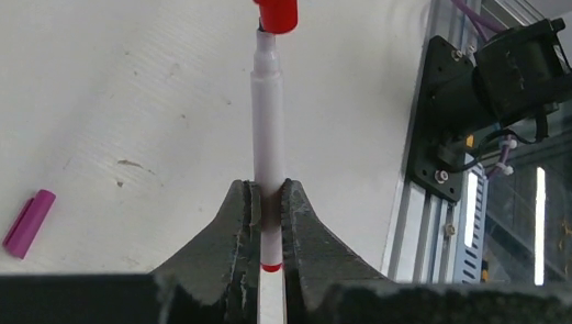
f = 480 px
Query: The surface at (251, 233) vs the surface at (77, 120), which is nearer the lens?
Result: I'd say the surface at (251, 233).
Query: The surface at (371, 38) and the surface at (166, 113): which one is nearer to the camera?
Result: the surface at (166, 113)
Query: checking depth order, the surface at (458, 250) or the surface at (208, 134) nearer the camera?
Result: It looks like the surface at (208, 134) is nearer.
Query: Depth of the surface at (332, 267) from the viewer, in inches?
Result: The surface at (332, 267) sits about 3 inches away.
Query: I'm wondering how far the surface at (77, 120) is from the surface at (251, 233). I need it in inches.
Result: Estimated: 10 inches.
